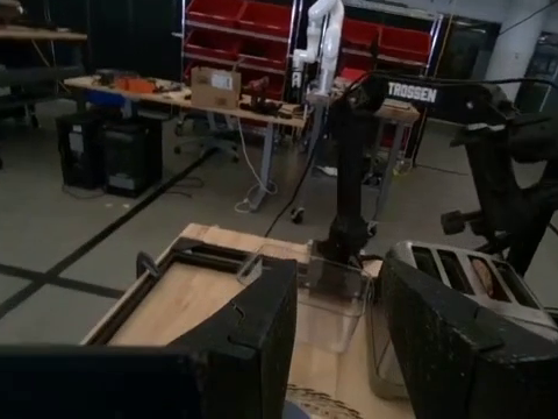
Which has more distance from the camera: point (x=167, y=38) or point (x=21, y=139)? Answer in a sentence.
When point (x=21, y=139) and point (x=167, y=38) are compared by camera distance, the farther is point (x=167, y=38).
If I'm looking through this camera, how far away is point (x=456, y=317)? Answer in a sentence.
Seen from the camera, point (x=456, y=317) lies at a depth of 0.07 metres.
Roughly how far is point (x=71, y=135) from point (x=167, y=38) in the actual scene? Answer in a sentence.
Taking depth into account, point (x=71, y=135) and point (x=167, y=38) are 2.08 metres apart.
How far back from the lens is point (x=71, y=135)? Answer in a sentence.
The distance from the camera to point (x=71, y=135) is 3.01 metres.
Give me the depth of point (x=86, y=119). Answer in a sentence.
The camera is separated from point (x=86, y=119) by 3.04 metres.
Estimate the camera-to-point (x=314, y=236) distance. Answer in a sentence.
Point (x=314, y=236) lies at roughly 2.86 metres from the camera.
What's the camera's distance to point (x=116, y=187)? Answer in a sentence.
Relative to the camera, point (x=116, y=187) sits at a depth of 3.16 metres.
